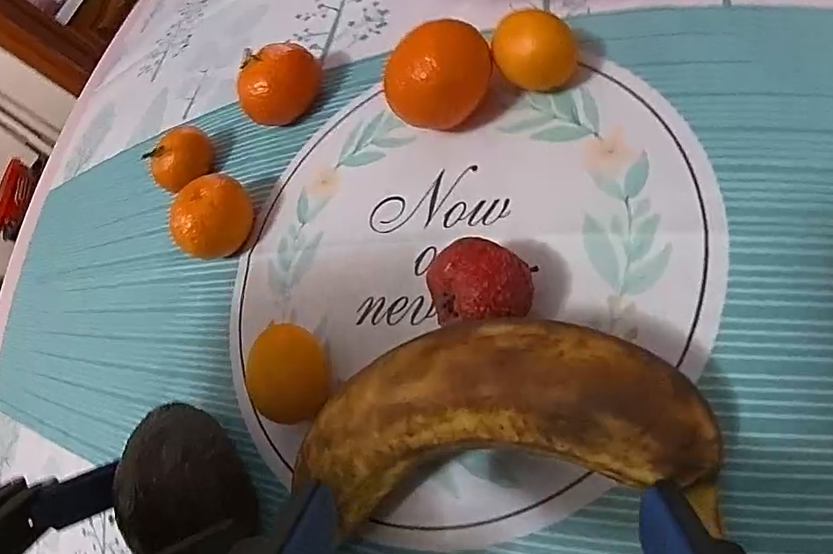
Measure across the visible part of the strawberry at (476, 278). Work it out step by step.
True span: about 3.1 cm
Edges: (426, 283), (531, 273)
Span in pixels = sqrt((531 - 426)^2 + (283 - 273)^2) = 105 px
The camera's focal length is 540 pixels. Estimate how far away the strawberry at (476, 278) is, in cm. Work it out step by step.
Distance from the camera = focal length * true span / span in pixels = 540 * 3.1 / 105 = 15.9 cm
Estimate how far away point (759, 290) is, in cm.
14.7
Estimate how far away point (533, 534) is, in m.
0.15
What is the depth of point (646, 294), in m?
0.16
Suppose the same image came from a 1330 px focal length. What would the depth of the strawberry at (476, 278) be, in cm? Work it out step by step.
Distance from the camera = focal length * true span / span in pixels = 1330 * 3.1 / 105 = 39.3 cm
